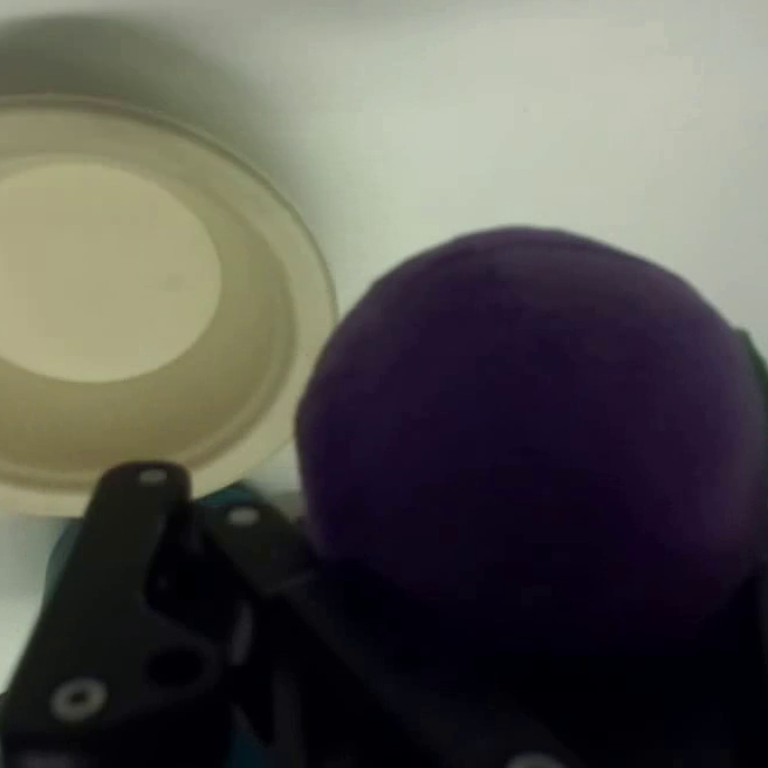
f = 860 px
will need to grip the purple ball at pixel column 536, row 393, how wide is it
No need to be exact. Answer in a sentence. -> Edge to edge, the purple ball at pixel column 536, row 393 spans 5 cm.
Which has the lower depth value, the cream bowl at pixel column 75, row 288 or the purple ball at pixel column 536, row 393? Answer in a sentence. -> Of the cream bowl at pixel column 75, row 288 and the purple ball at pixel column 536, row 393, the camera is closer to the purple ball.
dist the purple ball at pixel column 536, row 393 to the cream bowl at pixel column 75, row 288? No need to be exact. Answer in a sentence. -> As the crow flies, the purple ball at pixel column 536, row 393 to the cream bowl at pixel column 75, row 288 is 22 cm.
